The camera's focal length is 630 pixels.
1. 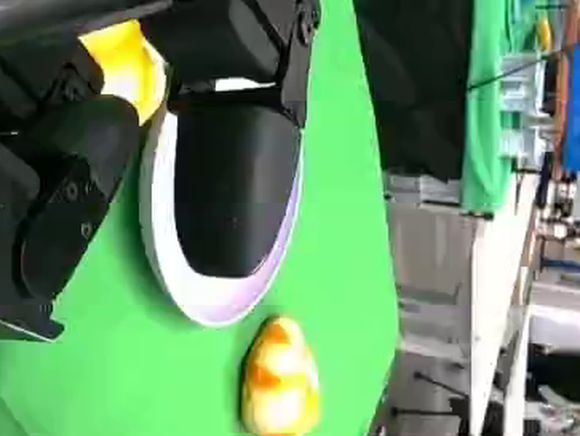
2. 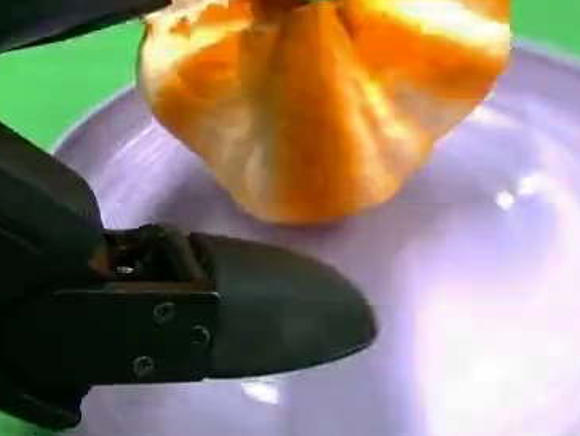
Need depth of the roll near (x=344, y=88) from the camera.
About 146 millimeters from the camera.
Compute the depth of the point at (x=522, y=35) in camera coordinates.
Roughly 286 millimeters.
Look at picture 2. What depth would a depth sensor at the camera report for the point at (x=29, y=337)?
87 millimeters.
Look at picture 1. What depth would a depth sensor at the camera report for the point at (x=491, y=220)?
That's 1191 millimeters.
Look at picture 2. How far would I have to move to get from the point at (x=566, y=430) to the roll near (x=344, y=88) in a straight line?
Roughly 85 millimeters.
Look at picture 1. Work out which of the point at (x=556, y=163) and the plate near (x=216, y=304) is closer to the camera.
The closer one is the plate near (x=216, y=304).
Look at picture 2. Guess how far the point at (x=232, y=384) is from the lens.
Its depth is about 153 millimeters.
